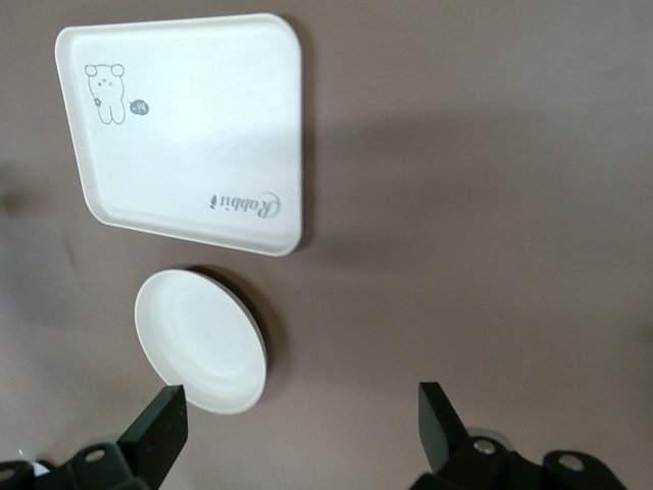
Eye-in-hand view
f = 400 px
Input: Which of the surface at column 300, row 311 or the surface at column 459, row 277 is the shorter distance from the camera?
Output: The surface at column 459, row 277.
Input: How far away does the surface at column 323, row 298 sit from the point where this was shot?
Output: 416mm.
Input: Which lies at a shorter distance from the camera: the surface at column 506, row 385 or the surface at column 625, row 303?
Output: The surface at column 625, row 303.
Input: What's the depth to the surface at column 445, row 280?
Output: 357mm.
